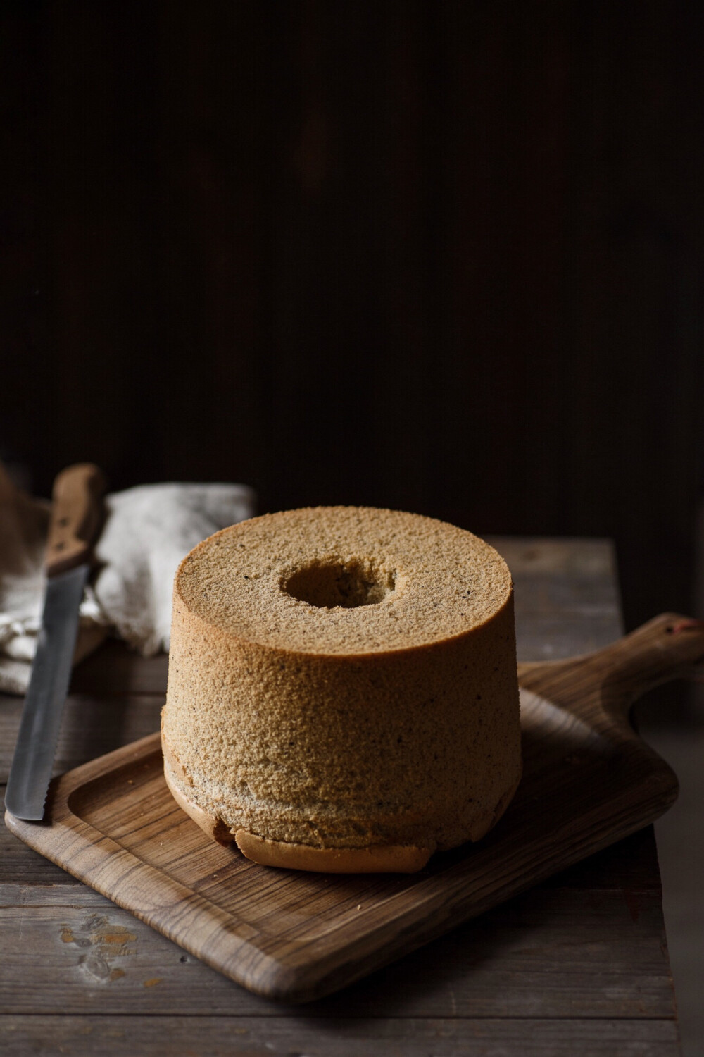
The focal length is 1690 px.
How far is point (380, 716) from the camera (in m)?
0.712
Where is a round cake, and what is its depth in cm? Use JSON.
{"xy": [342, 687], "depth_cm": 70.7}
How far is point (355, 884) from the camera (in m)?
0.727
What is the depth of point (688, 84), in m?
1.304
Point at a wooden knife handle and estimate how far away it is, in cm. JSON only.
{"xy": [74, 517], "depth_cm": 102.7}
